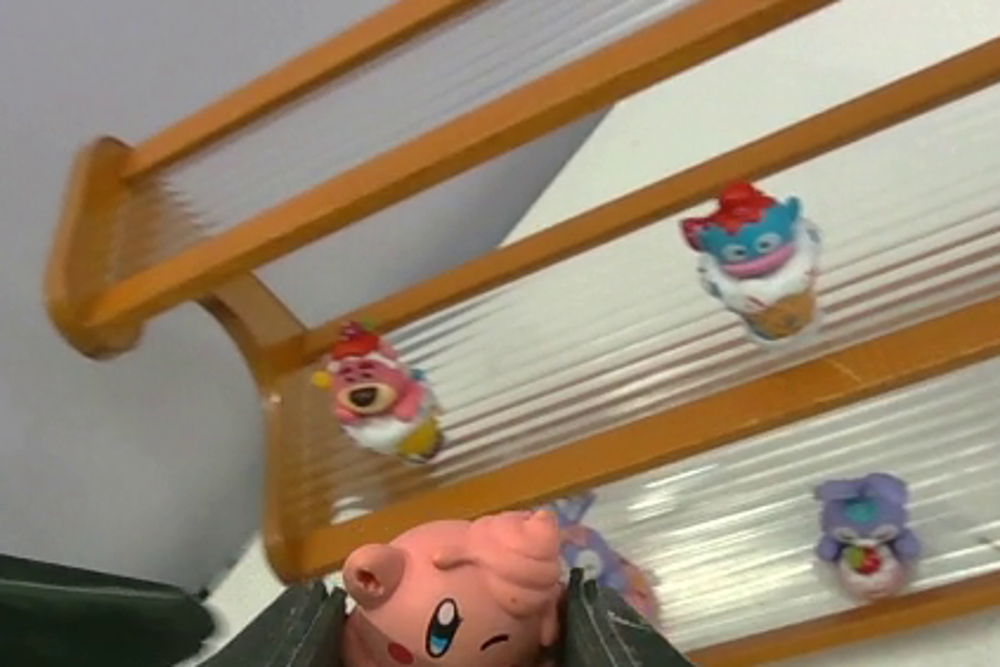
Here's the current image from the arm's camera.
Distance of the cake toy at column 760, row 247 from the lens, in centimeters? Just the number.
31.4
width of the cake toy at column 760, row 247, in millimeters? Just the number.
40
